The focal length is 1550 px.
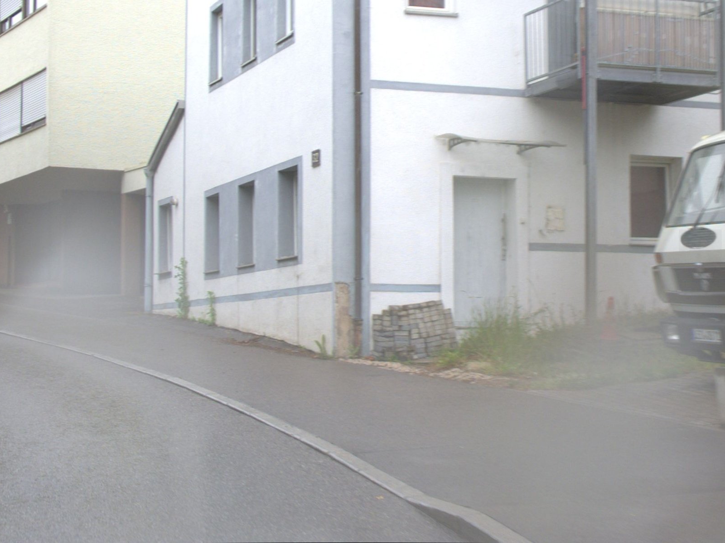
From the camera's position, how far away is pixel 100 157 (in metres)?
34.6

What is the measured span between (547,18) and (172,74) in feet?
54.8

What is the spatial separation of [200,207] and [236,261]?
244 centimetres

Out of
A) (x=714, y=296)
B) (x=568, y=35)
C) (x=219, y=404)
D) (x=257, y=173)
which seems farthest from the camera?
(x=257, y=173)

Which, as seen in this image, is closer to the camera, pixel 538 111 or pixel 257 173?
pixel 538 111

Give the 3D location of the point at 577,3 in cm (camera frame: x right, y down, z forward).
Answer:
(290, -358, 2089)

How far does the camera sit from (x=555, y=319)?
20.1 m

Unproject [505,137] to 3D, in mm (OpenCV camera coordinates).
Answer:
(1843, -1708, 19953)

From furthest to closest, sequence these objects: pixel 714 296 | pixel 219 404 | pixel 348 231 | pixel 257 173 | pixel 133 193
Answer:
pixel 133 193 → pixel 257 173 → pixel 348 231 → pixel 219 404 → pixel 714 296

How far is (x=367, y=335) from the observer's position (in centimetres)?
1911

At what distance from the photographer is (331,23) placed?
65.2 ft

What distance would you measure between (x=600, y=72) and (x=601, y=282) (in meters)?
2.51

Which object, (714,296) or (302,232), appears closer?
(714,296)

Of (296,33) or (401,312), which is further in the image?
(296,33)

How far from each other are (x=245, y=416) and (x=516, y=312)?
6750 mm

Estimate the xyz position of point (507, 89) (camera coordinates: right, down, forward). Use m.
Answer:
(1.86, -2.33, 20.02)

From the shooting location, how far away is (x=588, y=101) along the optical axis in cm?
2011

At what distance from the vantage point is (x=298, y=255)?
70.1 ft

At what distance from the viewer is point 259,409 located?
1457 centimetres

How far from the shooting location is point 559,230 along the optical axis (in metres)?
20.2

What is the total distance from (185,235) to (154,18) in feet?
32.9

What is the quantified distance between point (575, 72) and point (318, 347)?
5.82 metres

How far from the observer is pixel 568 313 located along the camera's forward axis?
20140 mm
